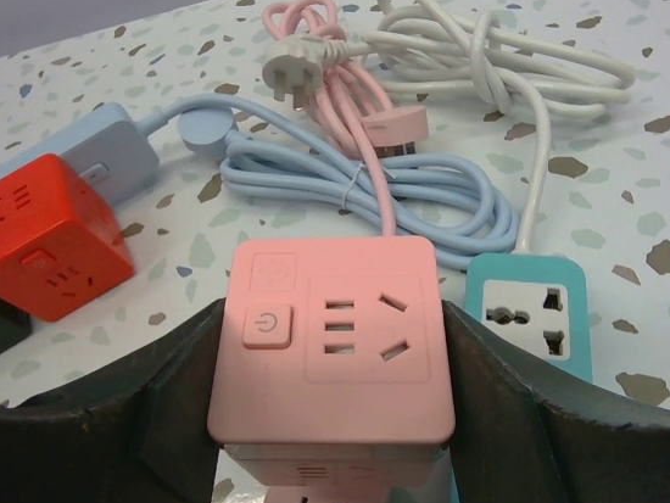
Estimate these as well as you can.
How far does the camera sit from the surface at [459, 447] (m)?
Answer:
0.116 meters
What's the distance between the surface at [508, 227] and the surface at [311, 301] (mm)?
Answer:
156 millimeters
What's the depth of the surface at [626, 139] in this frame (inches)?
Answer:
10.7 inches
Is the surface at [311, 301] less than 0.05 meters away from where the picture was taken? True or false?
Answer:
false
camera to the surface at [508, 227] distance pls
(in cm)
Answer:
24.5 centimeters
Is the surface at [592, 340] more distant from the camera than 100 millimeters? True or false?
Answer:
true
